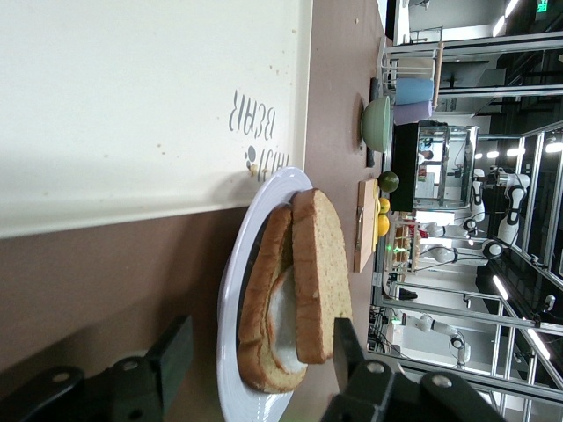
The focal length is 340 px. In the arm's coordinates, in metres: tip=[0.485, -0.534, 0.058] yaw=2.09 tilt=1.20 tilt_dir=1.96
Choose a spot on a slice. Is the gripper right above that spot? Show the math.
Slice: at (319, 254)
Where the gripper would land: (155, 320)
Error right in the picture ≈ 0.115 m
Error up in the picture ≈ 0.008 m
Picture right, in the arm's axes = (cos(yaw), sin(yaw)) = (cos(2.09), sin(2.09)) = (-0.496, 0.868)
Picture up, in the arm's axes = (-sin(yaw), cos(yaw)) = (-0.868, -0.496)
Move = error right * picture right + error up * picture up = 0.115 * (-0.496, 0.868) + 0.008 * (-0.868, -0.496) = (-0.064, 0.096) m
Goal = tip + move = (0.485, -0.534) + (-0.064, 0.096) = (0.421, -0.438) m
Length of the move = sqrt((-0.064)^2 + 0.096^2) = 0.115 m
Lined up (within 0.02 m)? 0.115 >= 0.02, so no
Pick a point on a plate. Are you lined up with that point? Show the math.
Plate: at (243, 403)
Where the gripper would land: (155, 320)
Error right in the picture ≈ 0.043 m
Error up in the picture ≈ -0.080 m
Picture right, in the arm's axes = (cos(yaw), sin(yaw)) = (cos(2.09), sin(2.09)) = (-0.496, 0.868)
Picture up, in the arm's axes = (-sin(yaw), cos(yaw)) = (-0.868, -0.496)
Move = error right * picture right + error up * picture up = 0.043 * (-0.496, 0.868) + (-0.080) * (-0.868, -0.496) = (0.048, 0.077) m
Goal = tip + move = (0.485, -0.534) + (0.048, 0.077) = (0.533, -0.457) m
Length of the move = sqrt(0.048^2 + 0.077^2) = 0.091 m
Lined up (within 0.02 m)? 0.091 >= 0.02, so no
